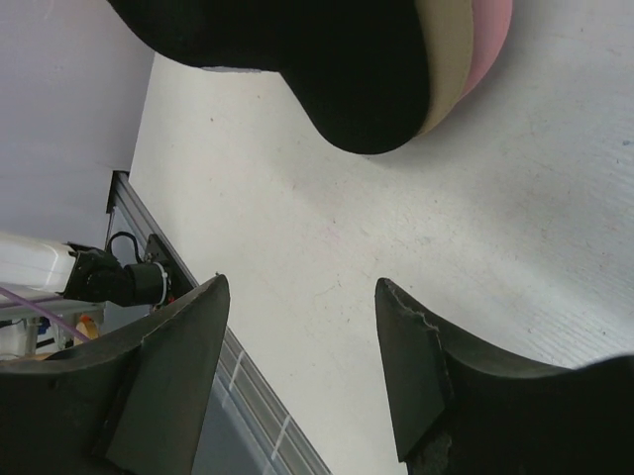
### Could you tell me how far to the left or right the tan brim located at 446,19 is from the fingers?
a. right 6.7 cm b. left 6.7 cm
a

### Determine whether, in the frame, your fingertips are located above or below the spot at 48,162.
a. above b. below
b

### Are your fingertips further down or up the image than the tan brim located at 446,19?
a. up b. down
b

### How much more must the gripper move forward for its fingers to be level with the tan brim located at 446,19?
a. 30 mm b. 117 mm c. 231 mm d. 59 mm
b

